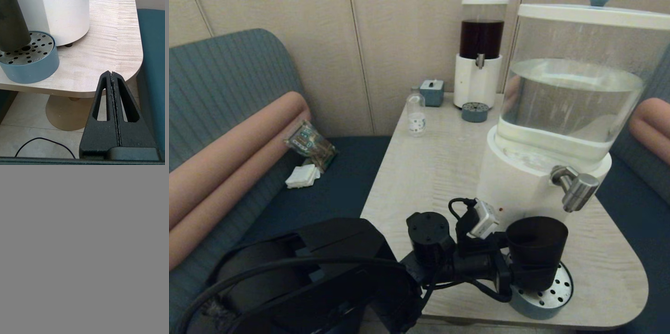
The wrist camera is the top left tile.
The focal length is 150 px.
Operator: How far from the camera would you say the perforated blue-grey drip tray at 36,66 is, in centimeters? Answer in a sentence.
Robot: It's 29.0 cm away.
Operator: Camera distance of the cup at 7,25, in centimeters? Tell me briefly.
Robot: Depth: 25.4 cm.
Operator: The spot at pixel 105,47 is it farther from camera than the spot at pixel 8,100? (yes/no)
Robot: no
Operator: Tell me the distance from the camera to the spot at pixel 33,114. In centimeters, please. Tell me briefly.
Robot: Roughly 110.4 cm.
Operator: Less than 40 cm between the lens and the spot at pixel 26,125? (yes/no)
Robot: no
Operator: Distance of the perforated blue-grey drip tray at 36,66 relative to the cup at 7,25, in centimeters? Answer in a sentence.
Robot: I get 8.2 cm.
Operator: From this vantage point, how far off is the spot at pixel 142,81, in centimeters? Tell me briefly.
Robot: 83.1 cm or so.
